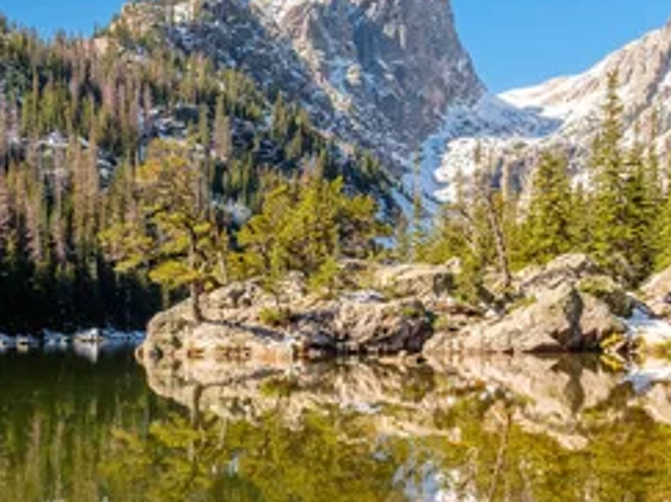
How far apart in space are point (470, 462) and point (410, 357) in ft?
115

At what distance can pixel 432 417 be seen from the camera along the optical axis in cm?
2049

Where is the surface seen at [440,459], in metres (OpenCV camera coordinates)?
(1.93, 3.95, 14.64)

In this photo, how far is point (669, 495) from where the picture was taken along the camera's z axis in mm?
11567

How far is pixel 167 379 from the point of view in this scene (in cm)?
3368

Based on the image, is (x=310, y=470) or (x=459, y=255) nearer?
(x=310, y=470)

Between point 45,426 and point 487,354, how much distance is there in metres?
34.5

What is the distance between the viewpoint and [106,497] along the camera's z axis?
11272 mm

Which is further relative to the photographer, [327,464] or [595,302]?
[595,302]

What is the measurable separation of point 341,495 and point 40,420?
444 inches

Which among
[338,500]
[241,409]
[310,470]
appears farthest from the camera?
[241,409]

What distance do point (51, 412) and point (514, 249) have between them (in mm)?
58653

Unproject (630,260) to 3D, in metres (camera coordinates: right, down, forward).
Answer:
(25.03, 1.11, 70.06)

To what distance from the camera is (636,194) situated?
68542 millimetres

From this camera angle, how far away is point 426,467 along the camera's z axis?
13.9 m

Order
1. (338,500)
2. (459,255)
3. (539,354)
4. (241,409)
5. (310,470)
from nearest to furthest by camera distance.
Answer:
(338,500) < (310,470) < (241,409) < (539,354) < (459,255)

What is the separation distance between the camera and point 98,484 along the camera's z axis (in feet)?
40.3

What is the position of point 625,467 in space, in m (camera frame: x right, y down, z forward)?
(4.89, 3.74, 13.60)

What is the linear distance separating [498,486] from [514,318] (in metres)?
37.5

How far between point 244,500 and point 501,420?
10207 millimetres

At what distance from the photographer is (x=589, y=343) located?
49.0 m

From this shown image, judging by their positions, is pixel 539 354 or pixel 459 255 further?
pixel 459 255

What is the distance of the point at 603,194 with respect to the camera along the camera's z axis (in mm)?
68397
